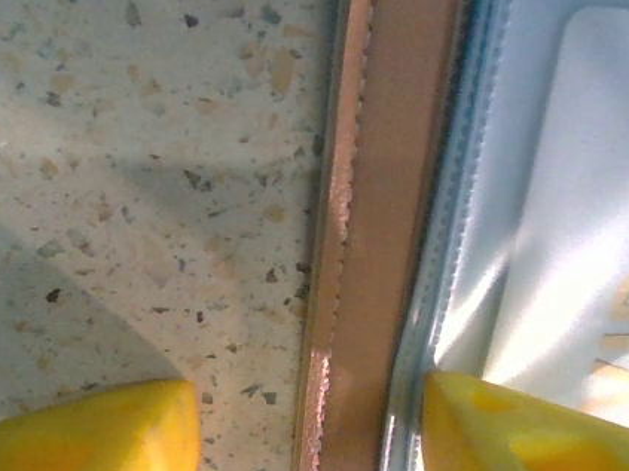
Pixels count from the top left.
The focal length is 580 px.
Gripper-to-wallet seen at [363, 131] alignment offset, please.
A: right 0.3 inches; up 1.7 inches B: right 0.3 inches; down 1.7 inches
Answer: A
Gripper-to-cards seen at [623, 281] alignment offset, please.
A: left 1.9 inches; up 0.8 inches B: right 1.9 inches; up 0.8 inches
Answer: B
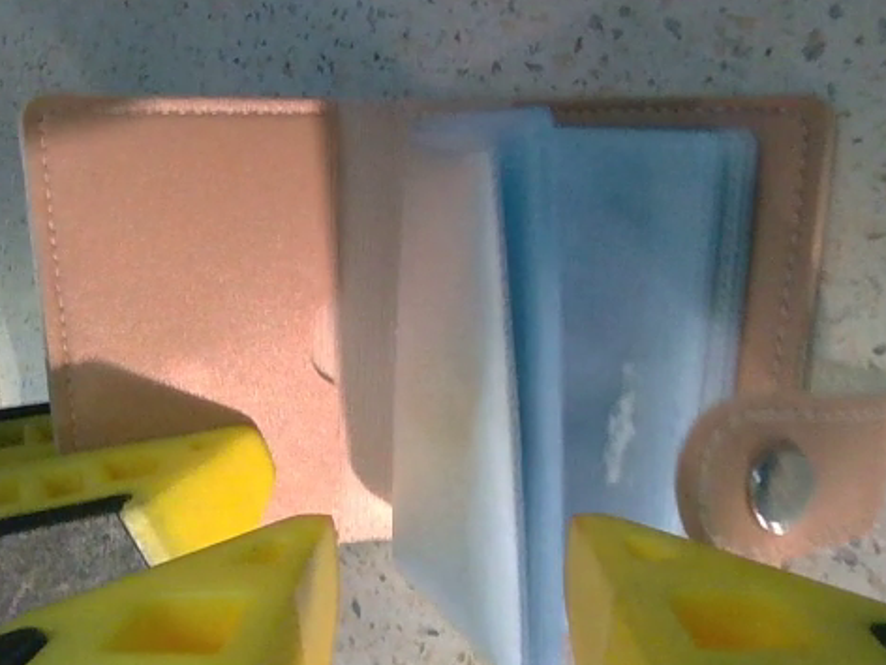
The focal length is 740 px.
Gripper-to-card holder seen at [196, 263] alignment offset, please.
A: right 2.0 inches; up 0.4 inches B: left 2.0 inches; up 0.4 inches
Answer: B
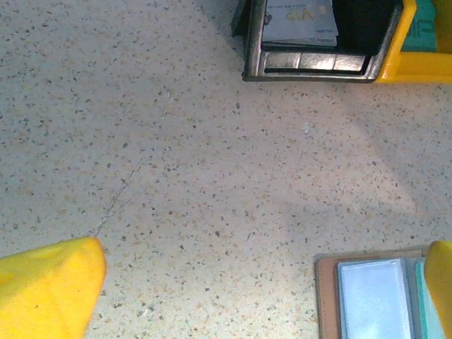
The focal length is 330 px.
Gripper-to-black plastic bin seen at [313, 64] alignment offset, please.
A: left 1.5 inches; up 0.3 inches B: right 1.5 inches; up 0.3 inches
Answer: B
